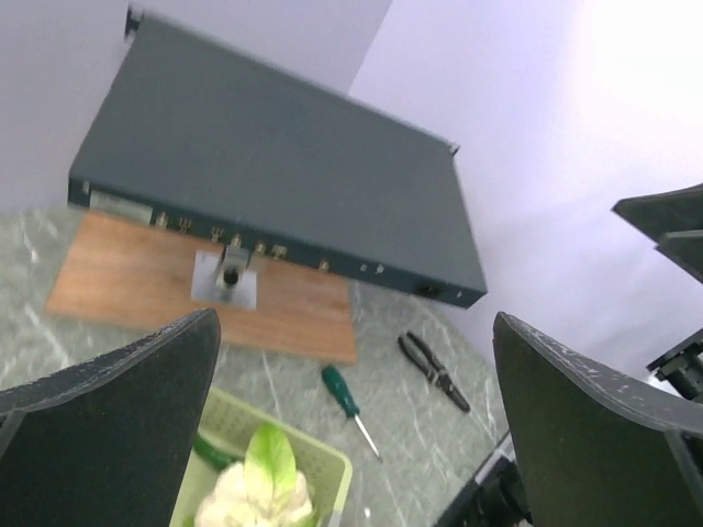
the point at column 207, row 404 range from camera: 56.5 centimeters
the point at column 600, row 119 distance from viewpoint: 71.5 centimeters
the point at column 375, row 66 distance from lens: 96.8 centimeters
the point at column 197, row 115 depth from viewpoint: 50.6 centimeters
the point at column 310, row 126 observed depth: 58.8 centimeters
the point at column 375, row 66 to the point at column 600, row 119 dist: 45.8 centimeters
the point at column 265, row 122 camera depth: 55.4 centimeters
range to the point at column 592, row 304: 78.8 centimeters
